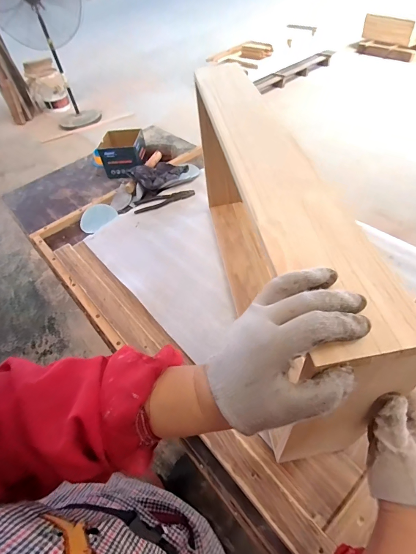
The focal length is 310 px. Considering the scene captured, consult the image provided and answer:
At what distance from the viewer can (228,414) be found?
0.235 meters

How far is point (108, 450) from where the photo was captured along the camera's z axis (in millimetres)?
238

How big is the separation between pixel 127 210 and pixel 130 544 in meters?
0.905

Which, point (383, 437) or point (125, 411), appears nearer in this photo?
point (125, 411)

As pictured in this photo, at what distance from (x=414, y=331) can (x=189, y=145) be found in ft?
3.995

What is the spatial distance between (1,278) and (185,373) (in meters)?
2.450

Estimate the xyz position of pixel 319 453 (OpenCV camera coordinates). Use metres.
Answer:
(0.180, 0.285, 0.506)

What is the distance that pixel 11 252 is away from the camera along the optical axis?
7.477ft

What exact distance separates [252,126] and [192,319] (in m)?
0.420

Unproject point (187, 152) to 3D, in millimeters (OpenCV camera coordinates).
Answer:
(-79, -480, 1204)

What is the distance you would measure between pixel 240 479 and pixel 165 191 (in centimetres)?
83.1

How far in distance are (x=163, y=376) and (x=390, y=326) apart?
184 millimetres

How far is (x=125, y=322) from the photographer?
0.694 metres

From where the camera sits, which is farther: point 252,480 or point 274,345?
point 252,480

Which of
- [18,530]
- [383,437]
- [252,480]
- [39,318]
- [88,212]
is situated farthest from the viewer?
[39,318]

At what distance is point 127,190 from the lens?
1043 mm

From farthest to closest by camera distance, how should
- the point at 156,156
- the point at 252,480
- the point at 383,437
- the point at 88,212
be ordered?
the point at 156,156 → the point at 88,212 → the point at 252,480 → the point at 383,437

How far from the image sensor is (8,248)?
2283mm

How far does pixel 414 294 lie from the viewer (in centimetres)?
69.3

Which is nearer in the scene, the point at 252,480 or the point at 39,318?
the point at 252,480

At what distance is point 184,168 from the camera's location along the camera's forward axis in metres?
1.114

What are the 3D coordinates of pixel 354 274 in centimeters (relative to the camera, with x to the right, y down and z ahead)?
(12.7, -0.2, 27.1)

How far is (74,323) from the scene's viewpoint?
73.00 inches
